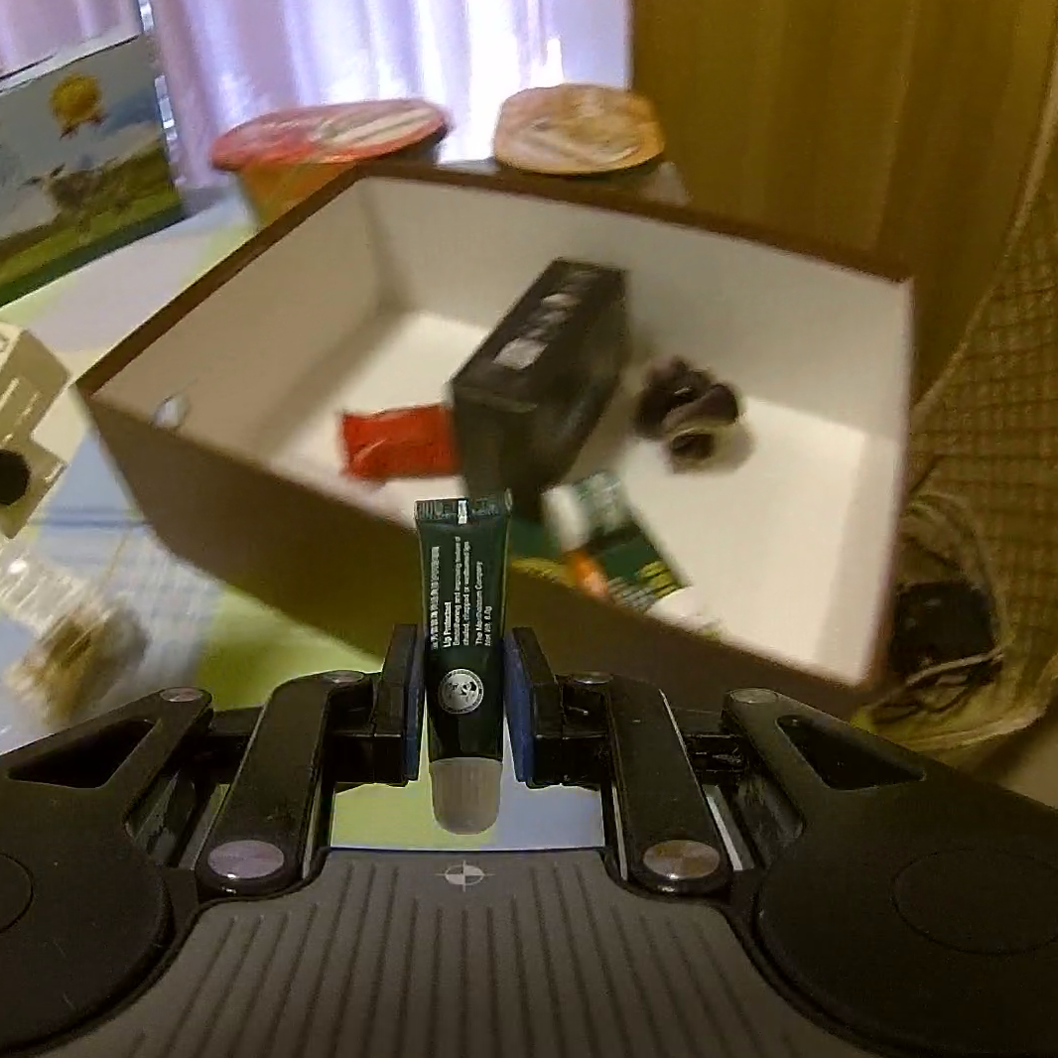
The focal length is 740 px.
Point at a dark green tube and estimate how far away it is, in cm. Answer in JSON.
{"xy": [462, 531], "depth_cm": 11.1}
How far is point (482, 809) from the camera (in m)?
0.126
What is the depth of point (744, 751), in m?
0.078
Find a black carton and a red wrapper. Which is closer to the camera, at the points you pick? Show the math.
Black carton: at (539, 383), depth ≈ 32.6 cm
Red wrapper: at (401, 441), depth ≈ 39.2 cm
Comparison: 32.6 < 39.2
Answer: black carton
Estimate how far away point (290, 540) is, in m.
0.281
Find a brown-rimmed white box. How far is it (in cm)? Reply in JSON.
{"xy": [351, 307], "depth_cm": 48.0}
